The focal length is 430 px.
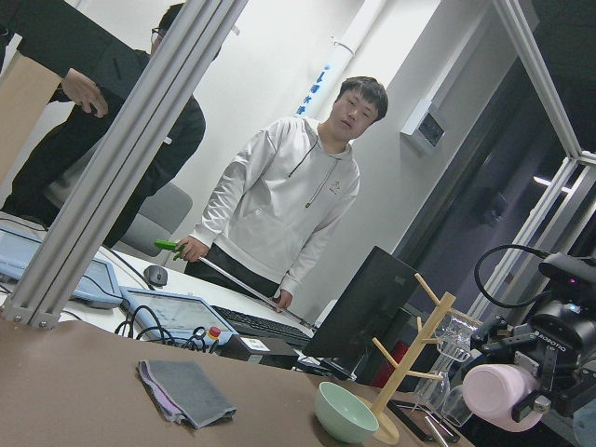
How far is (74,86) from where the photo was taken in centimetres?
124.5

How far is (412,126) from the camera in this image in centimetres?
278.2

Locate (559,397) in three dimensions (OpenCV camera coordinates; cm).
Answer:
(28.1, 18.5, 46.5)

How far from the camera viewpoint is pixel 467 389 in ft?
1.606

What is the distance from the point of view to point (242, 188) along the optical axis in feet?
5.624

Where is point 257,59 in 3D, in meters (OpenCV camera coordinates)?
(-0.234, -0.951, 2.470)

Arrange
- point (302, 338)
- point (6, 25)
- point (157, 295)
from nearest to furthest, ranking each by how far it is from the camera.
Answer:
point (6, 25)
point (157, 295)
point (302, 338)

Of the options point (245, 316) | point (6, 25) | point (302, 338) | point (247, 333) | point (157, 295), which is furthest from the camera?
point (302, 338)

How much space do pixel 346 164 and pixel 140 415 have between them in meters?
1.426

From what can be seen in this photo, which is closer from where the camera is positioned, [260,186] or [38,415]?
[38,415]

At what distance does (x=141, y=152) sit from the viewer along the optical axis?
0.586 meters

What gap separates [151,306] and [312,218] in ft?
2.839

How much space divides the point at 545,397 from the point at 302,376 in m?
0.607

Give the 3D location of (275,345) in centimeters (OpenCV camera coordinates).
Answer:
(-6.5, 33.3, 121.3)

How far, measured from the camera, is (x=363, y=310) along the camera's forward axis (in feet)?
3.803

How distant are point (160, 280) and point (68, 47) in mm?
672

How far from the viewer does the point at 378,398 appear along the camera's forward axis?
980 mm

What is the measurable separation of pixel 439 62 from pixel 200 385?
2687 mm

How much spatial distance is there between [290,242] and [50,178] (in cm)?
87.8

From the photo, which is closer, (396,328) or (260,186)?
(396,328)

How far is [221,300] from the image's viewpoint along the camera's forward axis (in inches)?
59.04

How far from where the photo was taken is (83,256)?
1.956 feet

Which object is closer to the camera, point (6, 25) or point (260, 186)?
point (6, 25)
